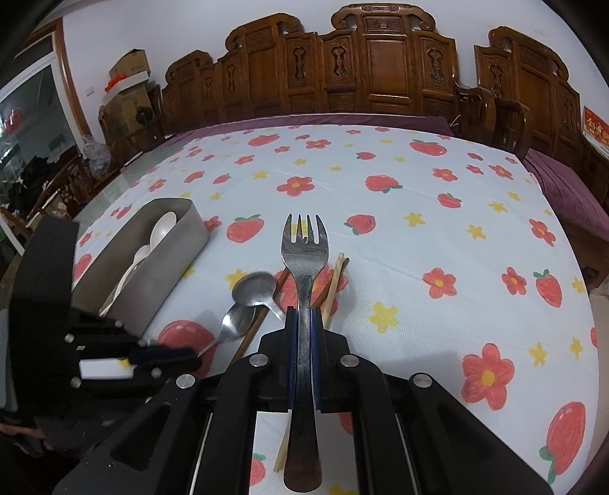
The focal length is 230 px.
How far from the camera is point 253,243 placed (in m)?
0.267

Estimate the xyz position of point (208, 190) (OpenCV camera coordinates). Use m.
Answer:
(-0.170, -0.119, 0.387)

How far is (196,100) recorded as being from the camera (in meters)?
1.314

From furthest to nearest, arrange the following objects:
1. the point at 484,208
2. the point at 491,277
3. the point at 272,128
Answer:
1. the point at 272,128
2. the point at 484,208
3. the point at 491,277

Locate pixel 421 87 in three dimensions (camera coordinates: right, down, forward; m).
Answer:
(0.554, -0.799, 0.782)

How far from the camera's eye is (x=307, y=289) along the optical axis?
0.126m

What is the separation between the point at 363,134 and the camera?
45.8 cm

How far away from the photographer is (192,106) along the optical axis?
4.447ft

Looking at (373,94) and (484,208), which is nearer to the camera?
(484,208)

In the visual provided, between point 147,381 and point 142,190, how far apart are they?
0.560m

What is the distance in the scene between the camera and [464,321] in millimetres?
160

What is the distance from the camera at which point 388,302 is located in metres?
0.189

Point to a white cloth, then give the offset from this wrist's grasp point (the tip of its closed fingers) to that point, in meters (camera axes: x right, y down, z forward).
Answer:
(419,236), offset (0.125, -0.059, 0.104)

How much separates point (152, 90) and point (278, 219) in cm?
226.6

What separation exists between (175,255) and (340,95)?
1.152 m

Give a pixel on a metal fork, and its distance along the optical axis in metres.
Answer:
(305, 248), 0.136 metres

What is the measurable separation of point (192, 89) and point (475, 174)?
184.3cm

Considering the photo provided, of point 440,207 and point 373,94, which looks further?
point 373,94

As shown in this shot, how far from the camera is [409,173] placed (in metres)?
0.325
